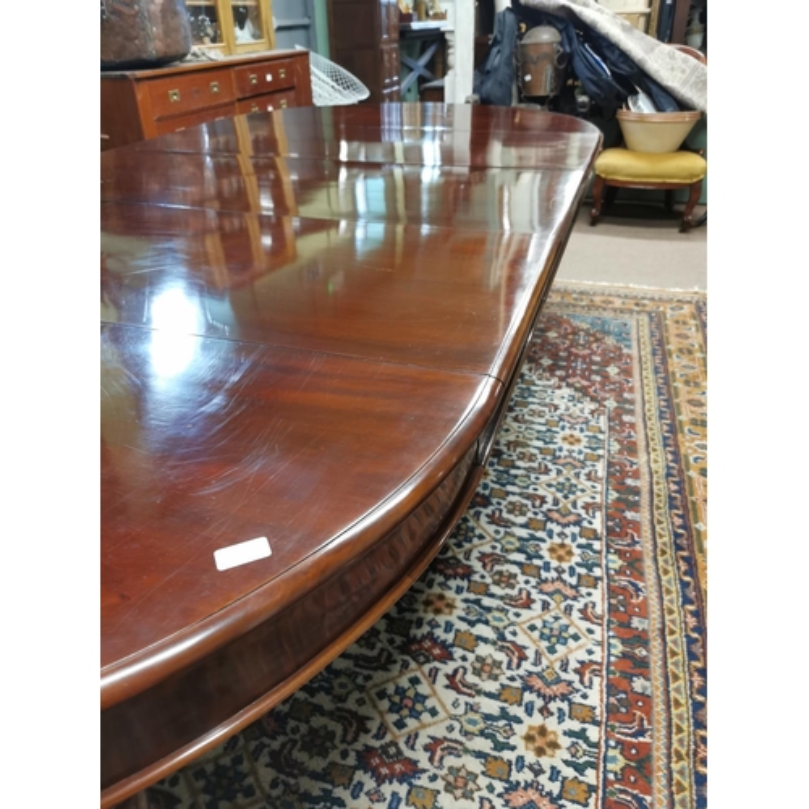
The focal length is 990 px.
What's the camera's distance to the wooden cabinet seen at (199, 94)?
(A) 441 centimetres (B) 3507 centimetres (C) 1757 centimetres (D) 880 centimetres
(A) 441 centimetres
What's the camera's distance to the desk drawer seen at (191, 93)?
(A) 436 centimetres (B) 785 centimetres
(A) 436 centimetres
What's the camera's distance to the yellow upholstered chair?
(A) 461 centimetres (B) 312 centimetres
(A) 461 centimetres
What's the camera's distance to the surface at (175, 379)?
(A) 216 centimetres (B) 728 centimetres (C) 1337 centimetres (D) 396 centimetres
(A) 216 centimetres
